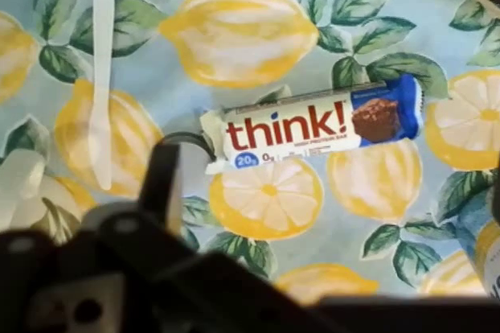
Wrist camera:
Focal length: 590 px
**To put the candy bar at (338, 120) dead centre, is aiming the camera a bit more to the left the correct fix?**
no

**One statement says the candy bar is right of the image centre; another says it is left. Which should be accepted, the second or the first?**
the first

